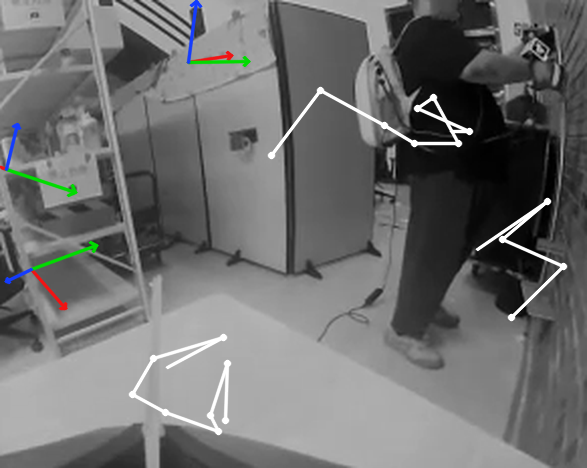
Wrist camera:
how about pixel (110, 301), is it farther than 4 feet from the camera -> Yes
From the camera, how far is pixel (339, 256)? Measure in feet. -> 8.4
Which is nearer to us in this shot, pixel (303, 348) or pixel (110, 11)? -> pixel (303, 348)
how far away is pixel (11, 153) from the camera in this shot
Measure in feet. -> 3.2
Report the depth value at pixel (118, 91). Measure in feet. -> 10.3
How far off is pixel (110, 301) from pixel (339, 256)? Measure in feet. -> 5.8
